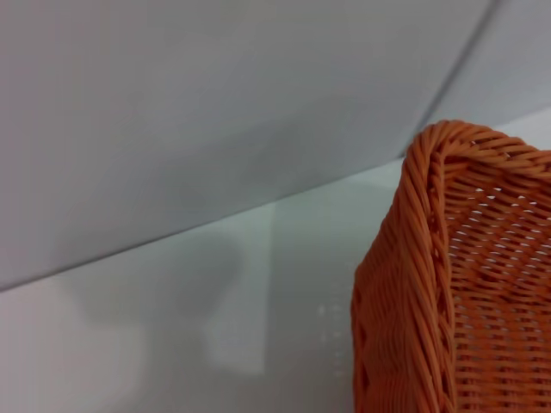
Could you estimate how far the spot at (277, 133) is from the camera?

The image puts the spot at (277, 133) at a depth of 30.4 cm.

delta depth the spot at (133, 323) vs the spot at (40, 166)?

The additional distance from the camera to the spot at (133, 323), beyond the spot at (40, 166), is 8.2 cm.

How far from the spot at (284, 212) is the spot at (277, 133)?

In the real scene, the spot at (277, 133) and the spot at (284, 212) are separated by 8.4 cm, point to point.

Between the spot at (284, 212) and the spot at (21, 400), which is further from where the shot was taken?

Between the spot at (21, 400) and the spot at (284, 212), the greater distance from the camera belongs to the spot at (284, 212).

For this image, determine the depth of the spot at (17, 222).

Seen from the camera, the spot at (17, 222) lies at a depth of 26.5 cm.

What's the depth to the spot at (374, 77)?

The spot at (374, 77) sits 30.0 cm from the camera.

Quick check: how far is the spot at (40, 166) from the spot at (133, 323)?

The actual distance between the spot at (40, 166) and the spot at (133, 323) is close to 12.2 cm.

